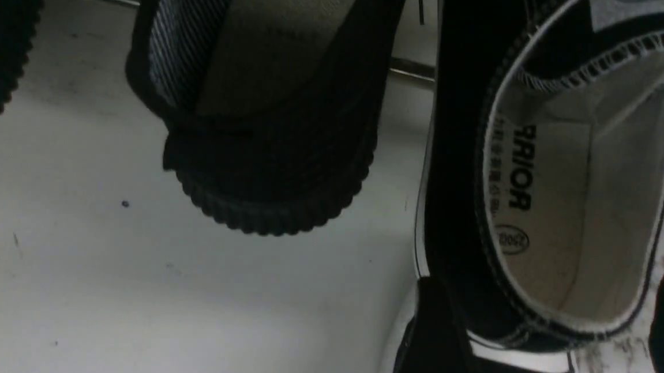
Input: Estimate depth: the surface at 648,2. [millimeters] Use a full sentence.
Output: Measured from the camera, the surface at 648,2 is 154mm away.
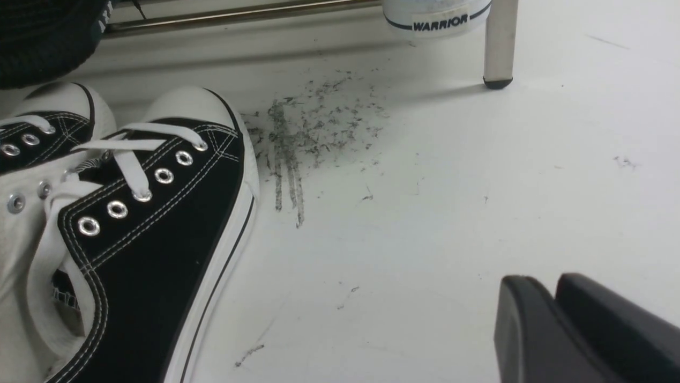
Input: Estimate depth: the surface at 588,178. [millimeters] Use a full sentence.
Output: Measured from the camera, the surface at 588,178 is 299mm away.
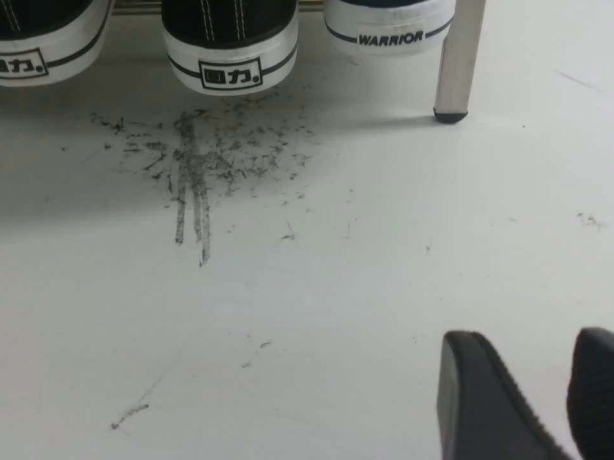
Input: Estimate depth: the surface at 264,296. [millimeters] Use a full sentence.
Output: Measured from the camera, the surface at 264,296 is 285mm away.
